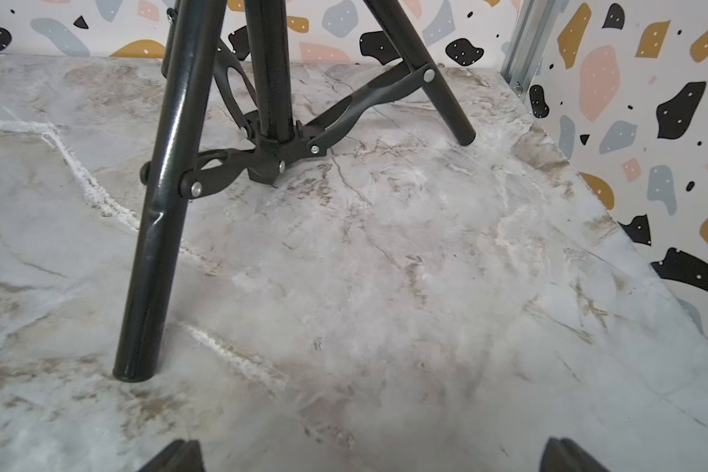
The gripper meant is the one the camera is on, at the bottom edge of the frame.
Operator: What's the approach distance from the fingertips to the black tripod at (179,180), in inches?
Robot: around 3.3 inches
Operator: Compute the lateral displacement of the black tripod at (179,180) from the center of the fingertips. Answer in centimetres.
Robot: 8.2 centimetres to the left
